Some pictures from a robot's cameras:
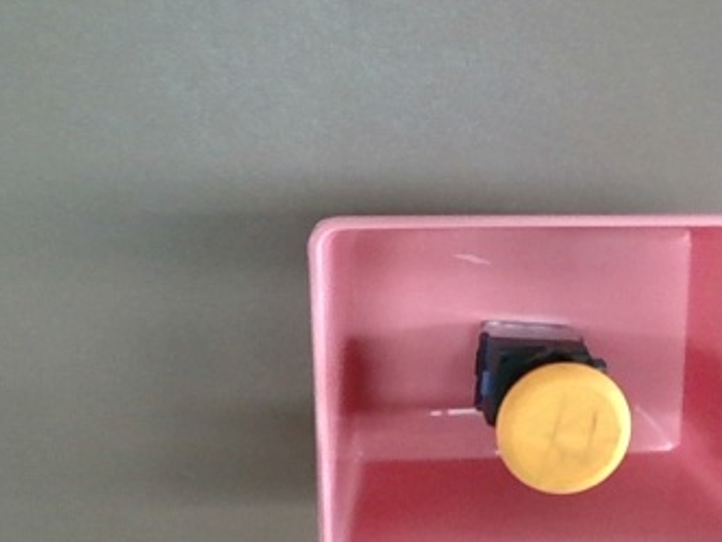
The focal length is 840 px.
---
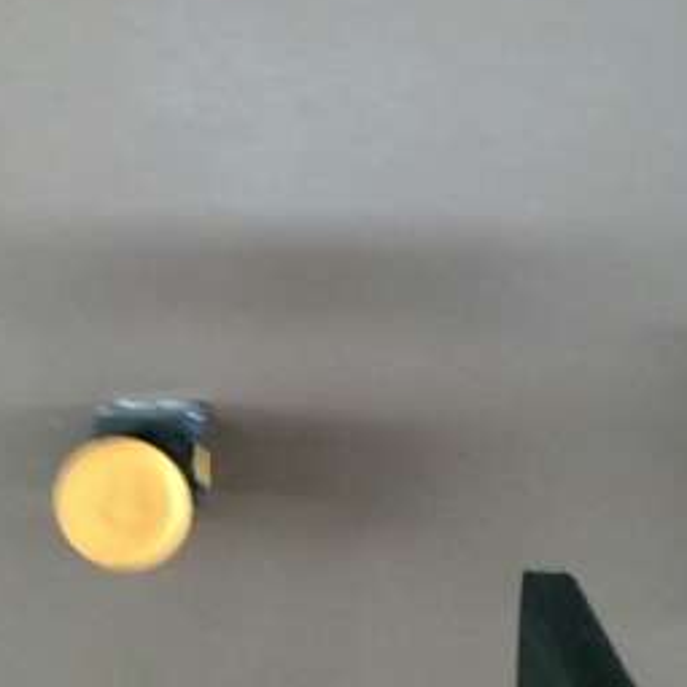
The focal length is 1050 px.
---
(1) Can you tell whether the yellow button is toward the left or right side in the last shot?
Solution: Left.
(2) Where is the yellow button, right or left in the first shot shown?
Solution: Right.
